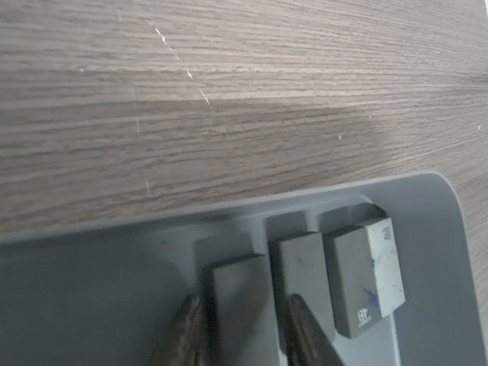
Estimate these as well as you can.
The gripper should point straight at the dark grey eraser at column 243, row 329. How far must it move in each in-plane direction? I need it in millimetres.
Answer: 2 mm right, then 2 mm down
